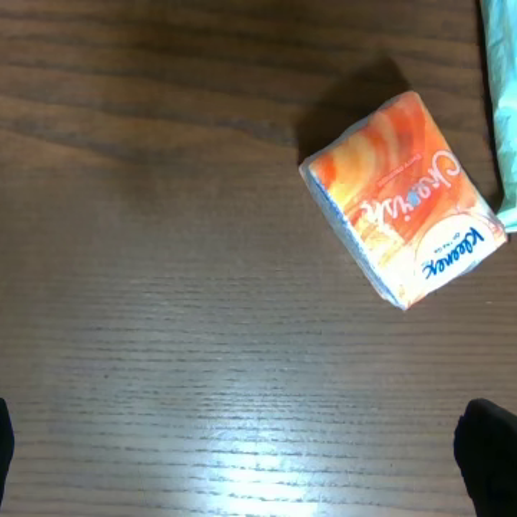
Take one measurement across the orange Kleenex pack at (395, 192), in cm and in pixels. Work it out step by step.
True size ≈ 7.2 cm
Edges: (353, 127), (451, 279)
Size in pixels = sqrt((451 - 353)^2 + (279 - 127)^2) = 181 px
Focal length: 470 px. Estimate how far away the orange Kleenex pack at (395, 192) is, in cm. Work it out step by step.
Depth = focal length * true size / size in pixels = 470 * 7.2 / 181 = 18.7 cm
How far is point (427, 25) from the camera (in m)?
0.201
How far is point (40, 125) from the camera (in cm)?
20.3
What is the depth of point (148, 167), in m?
0.207
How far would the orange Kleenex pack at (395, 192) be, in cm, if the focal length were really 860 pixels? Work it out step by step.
Depth = focal length * true size / size in pixels = 860 * 7.2 / 181 = 34.2 cm
